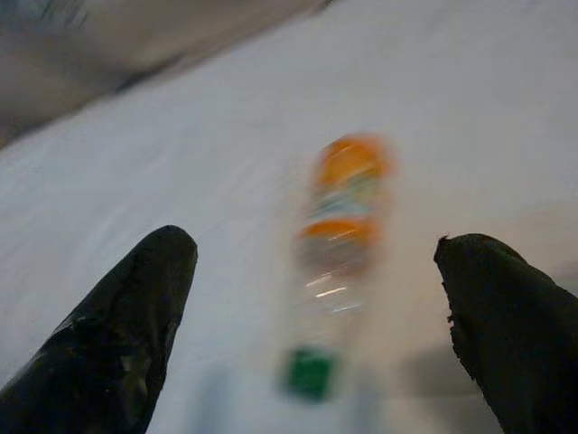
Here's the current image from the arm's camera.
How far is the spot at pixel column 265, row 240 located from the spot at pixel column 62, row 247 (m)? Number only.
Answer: 0.155
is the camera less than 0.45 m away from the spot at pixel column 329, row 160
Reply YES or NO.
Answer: YES
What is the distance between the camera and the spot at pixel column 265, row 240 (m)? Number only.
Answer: 0.280
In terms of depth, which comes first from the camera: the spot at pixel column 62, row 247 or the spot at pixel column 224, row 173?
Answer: spot at pixel column 62, row 247
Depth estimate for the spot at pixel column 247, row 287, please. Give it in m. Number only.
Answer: 0.256
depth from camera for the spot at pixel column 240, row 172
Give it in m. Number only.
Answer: 0.328
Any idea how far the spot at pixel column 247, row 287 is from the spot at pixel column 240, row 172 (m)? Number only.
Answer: 0.115
